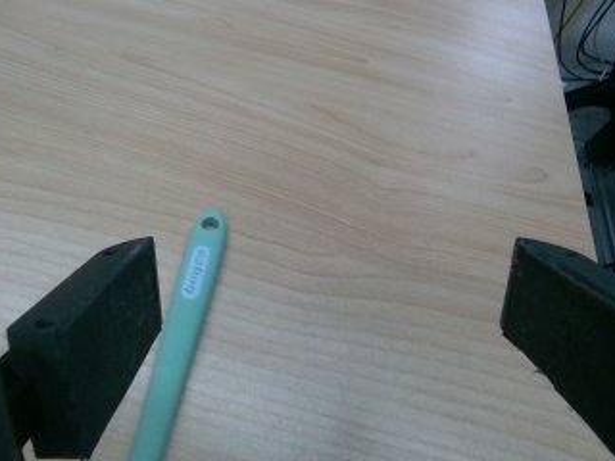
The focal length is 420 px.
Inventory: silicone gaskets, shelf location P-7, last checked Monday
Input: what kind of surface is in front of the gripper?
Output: A light wood-grain tabletop
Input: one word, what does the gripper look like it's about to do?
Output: Grasping
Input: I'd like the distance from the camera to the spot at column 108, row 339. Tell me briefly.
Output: About 7.0 cm.
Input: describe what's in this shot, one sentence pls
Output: Two black gripper fingers are open above a light wood-grain table, with a teal handle with a hole at its end near the left finger and some dark cables at the top right.
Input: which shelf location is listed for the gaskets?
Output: P-7
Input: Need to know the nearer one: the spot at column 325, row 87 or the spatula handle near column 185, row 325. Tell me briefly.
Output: The spatula handle near column 185, row 325, I think.
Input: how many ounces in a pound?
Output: 16 ounces
